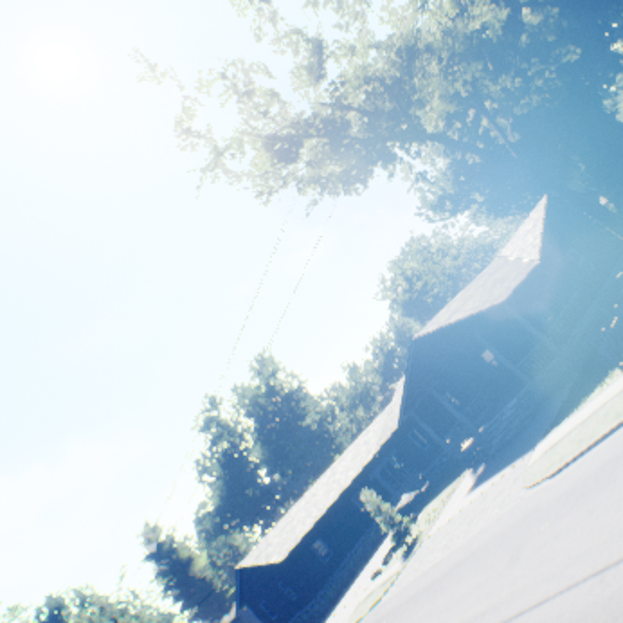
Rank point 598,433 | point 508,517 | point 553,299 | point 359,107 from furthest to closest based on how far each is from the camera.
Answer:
point 553,299 > point 359,107 > point 508,517 > point 598,433

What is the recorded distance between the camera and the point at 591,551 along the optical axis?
1114 centimetres

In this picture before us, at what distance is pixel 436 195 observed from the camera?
4958cm

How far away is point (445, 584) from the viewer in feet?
63.4

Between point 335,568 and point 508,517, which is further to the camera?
point 335,568

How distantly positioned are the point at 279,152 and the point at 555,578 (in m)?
17.5

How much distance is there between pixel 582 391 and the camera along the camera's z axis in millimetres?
21219

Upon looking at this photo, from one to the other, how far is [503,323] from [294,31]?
2097cm

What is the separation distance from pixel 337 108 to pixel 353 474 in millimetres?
36467

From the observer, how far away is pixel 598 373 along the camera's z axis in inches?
823

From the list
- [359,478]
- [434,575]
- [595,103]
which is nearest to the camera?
[434,575]

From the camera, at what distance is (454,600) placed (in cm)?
1720

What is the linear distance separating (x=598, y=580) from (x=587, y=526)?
2165mm

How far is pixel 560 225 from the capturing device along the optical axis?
3115cm

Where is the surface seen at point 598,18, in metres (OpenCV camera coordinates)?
(24.22, -24.74, 42.31)

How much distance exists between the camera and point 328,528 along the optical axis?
47.9 meters

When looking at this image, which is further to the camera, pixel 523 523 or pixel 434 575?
pixel 434 575

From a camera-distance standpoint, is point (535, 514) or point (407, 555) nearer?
point (535, 514)

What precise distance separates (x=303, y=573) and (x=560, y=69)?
44.6 meters

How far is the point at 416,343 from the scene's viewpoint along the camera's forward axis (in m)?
30.1

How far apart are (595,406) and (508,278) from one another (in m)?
11.3

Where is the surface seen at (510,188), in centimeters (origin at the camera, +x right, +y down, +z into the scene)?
(1783, -1106, 4815)

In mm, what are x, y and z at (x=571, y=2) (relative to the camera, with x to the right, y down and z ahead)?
(22691, -27050, 43983)
